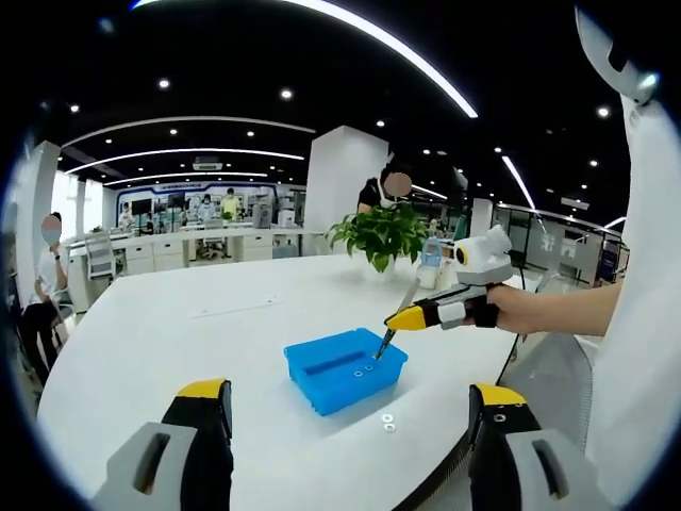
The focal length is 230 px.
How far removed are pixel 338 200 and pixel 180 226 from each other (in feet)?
12.880

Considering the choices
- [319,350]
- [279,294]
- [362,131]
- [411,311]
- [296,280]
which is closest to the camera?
[411,311]

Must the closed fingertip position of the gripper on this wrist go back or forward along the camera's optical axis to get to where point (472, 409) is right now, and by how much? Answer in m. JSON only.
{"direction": "back", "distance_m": 0.029}

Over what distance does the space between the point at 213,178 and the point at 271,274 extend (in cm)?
579.0

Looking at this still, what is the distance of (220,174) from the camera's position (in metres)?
4.790

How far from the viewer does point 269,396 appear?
11.25 inches

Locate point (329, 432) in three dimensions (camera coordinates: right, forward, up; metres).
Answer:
(-0.032, 0.239, -0.202)

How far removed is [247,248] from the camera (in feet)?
8.471

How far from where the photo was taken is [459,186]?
182.5 cm

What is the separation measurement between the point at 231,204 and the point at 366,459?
5814mm

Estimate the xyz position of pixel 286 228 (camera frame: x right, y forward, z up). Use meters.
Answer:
(-1.001, 3.199, 0.720)

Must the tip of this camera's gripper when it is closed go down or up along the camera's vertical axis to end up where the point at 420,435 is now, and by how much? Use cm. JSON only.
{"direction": "down", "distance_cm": 15.4}

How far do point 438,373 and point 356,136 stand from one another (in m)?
3.538

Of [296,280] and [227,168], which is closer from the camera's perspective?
[296,280]

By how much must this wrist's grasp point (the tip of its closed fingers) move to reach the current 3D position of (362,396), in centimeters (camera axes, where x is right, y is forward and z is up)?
(0.9, 18.4, -11.9)

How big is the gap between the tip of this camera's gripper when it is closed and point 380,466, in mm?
180

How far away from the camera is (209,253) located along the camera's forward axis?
164.23 inches

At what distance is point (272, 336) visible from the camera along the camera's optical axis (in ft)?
1.490

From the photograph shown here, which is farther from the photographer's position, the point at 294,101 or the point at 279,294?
the point at 294,101

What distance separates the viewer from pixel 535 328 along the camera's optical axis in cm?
21.1

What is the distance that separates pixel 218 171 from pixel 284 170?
1876 mm

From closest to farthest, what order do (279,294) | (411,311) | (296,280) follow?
(411,311), (279,294), (296,280)

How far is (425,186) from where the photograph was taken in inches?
189.24

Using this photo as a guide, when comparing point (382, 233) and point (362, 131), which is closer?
point (382, 233)

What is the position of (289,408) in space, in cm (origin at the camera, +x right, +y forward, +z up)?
(-9.1, 27.1, -18.7)

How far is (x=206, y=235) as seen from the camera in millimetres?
2367

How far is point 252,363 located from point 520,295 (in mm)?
434
